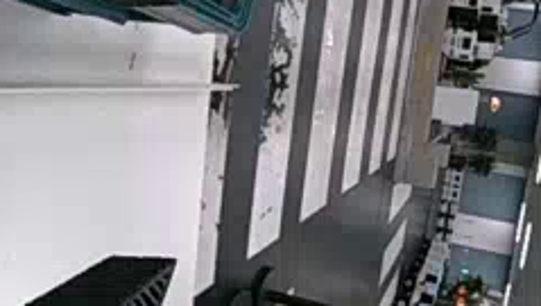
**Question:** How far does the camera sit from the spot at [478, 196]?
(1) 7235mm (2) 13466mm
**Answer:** 2

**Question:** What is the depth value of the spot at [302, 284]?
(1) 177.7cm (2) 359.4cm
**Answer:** 2

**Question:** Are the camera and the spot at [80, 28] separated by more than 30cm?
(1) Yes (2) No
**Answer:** 1

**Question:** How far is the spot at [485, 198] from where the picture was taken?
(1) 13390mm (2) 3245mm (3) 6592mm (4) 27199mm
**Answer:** 1

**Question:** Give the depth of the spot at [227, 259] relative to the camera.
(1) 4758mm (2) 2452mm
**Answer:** 2

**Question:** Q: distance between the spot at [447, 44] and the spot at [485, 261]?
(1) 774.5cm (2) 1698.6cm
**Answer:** 1

